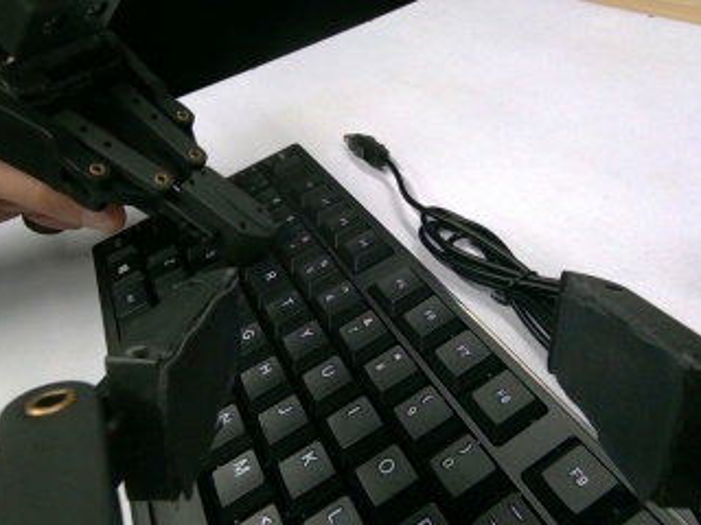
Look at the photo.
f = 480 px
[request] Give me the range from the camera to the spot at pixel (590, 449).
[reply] ~13 centimetres
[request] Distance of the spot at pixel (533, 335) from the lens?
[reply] ~18 centimetres
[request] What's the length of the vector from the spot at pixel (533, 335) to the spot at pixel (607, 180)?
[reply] ~10 centimetres
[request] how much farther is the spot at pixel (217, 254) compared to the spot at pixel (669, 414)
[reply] ~15 centimetres
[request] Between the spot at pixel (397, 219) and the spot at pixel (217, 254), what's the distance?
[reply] ~9 centimetres
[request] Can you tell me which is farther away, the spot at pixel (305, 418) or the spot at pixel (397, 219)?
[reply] the spot at pixel (397, 219)
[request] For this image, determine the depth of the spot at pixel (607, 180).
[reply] ~23 centimetres
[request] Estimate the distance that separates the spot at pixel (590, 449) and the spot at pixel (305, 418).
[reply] ~8 centimetres
